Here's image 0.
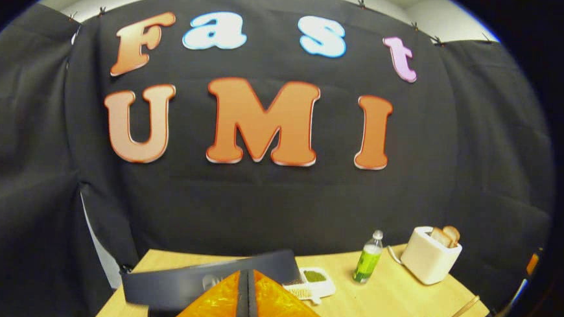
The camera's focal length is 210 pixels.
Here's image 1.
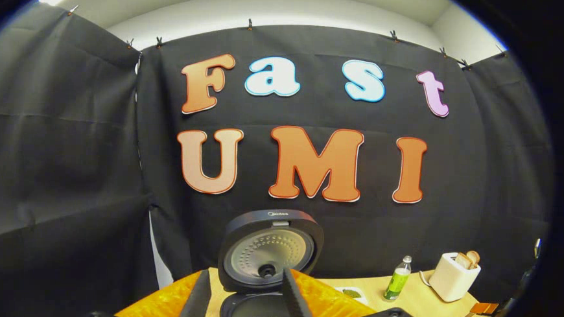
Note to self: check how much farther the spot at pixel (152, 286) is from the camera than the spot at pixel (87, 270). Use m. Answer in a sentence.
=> The spot at pixel (152, 286) sits deeper in the scene than the spot at pixel (87, 270), by 0.361 m.
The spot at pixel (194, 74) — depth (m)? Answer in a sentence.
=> Seen from the camera, the spot at pixel (194, 74) lies at a depth of 0.860 m.
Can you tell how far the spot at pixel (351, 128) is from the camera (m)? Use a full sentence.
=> The distance between the camera and the spot at pixel (351, 128) comes out to 0.797 m.
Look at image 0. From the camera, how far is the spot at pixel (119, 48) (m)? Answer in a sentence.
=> From the lens, the spot at pixel (119, 48) is about 0.534 m away.
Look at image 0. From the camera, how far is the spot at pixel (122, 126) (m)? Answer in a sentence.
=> The spot at pixel (122, 126) is at a depth of 0.599 m.
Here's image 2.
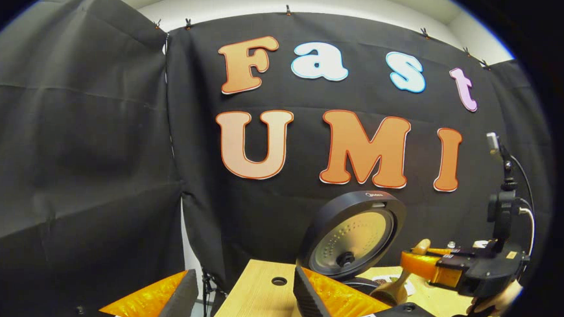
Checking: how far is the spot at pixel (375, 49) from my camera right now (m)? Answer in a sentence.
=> Relative to the camera, the spot at pixel (375, 49) sits at a depth of 0.748 m.
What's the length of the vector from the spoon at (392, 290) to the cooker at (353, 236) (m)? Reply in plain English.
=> Straight-line distance, the spoon at (392, 290) to the cooker at (353, 236): 0.156 m.
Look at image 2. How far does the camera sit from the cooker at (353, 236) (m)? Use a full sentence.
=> The distance between the camera and the cooker at (353, 236) comes out to 0.381 m.
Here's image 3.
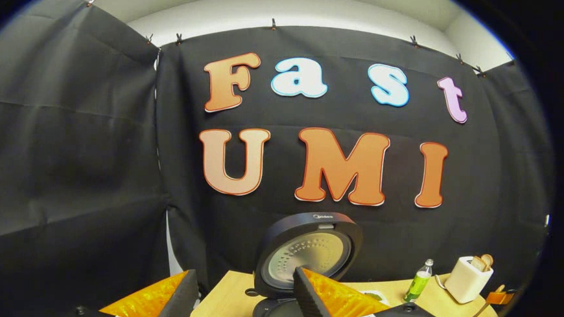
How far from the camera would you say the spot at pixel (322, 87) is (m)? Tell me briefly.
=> The depth of the spot at pixel (322, 87) is 0.814 m.
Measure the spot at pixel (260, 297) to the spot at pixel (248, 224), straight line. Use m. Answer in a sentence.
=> The estimated distance from the spot at pixel (248, 224) to the spot at pixel (260, 297) is 0.366 m.
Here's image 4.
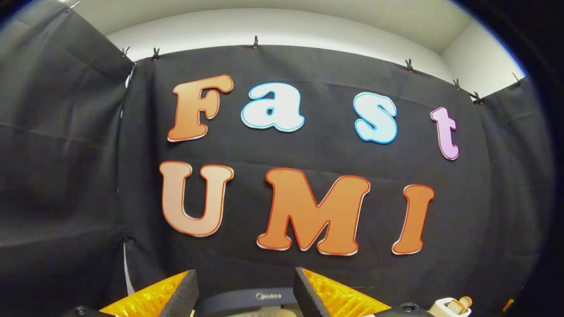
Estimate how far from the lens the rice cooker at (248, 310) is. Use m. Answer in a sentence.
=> In this image, the depth of the rice cooker at (248, 310) is roughly 0.215 m.
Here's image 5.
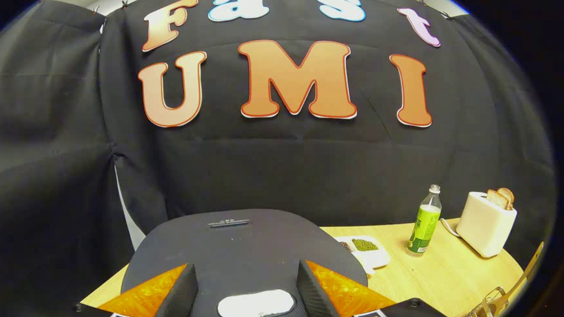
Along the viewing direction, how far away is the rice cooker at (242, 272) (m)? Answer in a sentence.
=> From the look of it, the rice cooker at (242, 272) is 0.145 m from the camera.
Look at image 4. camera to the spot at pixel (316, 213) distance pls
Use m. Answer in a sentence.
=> The photo places the spot at pixel (316, 213) at a depth of 0.665 m.
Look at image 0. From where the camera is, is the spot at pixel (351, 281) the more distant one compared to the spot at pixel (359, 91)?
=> no
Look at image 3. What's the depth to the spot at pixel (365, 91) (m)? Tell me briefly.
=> The depth of the spot at pixel (365, 91) is 0.789 m.
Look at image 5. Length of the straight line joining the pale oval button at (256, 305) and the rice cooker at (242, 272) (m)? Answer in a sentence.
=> distance from the pale oval button at (256, 305) to the rice cooker at (242, 272) is roughly 0.042 m
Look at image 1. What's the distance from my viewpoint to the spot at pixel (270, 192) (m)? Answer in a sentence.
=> The z-distance from the camera to the spot at pixel (270, 192) is 0.812 m.
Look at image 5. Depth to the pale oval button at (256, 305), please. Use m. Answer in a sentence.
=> Relative to the camera, the pale oval button at (256, 305) sits at a depth of 0.106 m.
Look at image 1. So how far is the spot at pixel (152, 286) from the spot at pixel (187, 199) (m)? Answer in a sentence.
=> The Euclidean distance from the spot at pixel (152, 286) to the spot at pixel (187, 199) measures 0.640 m.
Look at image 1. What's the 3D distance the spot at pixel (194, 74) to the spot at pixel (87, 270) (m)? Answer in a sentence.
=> Measured in 3D, the distance from the spot at pixel (194, 74) to the spot at pixel (87, 270) is 1.090 m.
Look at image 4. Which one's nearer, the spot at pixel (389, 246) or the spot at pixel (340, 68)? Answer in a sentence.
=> Of the spot at pixel (389, 246) and the spot at pixel (340, 68), nearest the camera position is the spot at pixel (389, 246).
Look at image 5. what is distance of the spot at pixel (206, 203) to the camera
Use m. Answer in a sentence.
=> The spot at pixel (206, 203) lies at roughly 0.727 m from the camera.
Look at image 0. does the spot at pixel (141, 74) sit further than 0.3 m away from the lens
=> yes
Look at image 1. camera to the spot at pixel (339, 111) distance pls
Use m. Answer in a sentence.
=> The estimated depth of the spot at pixel (339, 111) from the camera is 0.805 m.
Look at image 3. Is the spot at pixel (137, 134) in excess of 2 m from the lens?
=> no
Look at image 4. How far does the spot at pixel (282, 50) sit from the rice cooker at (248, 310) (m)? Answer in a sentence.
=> A string stretched from the rice cooker at (248, 310) to the spot at pixel (282, 50) would measure 1.011 m.
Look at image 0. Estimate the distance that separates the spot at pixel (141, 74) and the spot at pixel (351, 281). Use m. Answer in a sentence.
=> The estimated distance from the spot at pixel (351, 281) to the spot at pixel (141, 74) is 1.089 m.
